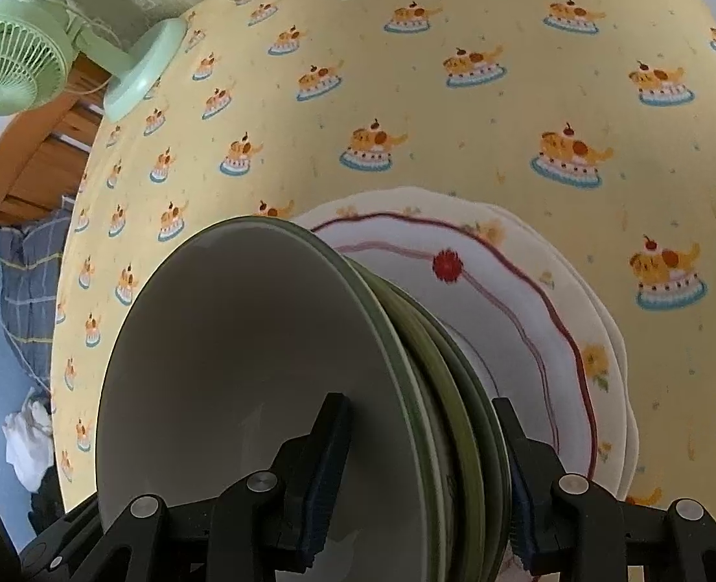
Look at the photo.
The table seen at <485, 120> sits 0.201m from the camera.
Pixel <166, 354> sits 0.125m from the camera.
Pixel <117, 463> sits 0.113m from the camera.
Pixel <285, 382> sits 0.131m from the camera.
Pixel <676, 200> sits 0.145m from the camera.
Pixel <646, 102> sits 0.159m from the camera.
